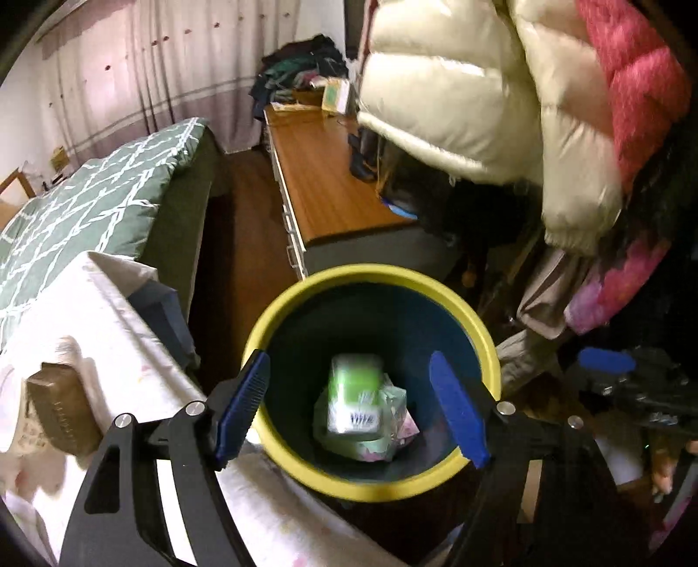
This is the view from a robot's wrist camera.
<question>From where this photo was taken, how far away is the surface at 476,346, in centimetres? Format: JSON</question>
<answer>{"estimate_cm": 23.7}</answer>
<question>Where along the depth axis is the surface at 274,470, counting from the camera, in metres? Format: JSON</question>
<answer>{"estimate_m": 0.171}</answer>
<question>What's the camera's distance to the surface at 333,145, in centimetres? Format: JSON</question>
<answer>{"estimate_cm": 86.4}</answer>
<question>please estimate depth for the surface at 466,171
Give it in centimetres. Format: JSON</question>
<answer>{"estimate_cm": 24.7}</answer>
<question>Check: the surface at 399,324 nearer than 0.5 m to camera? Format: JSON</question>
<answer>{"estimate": true}</answer>
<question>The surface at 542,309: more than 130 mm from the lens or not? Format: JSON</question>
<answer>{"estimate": true}</answer>
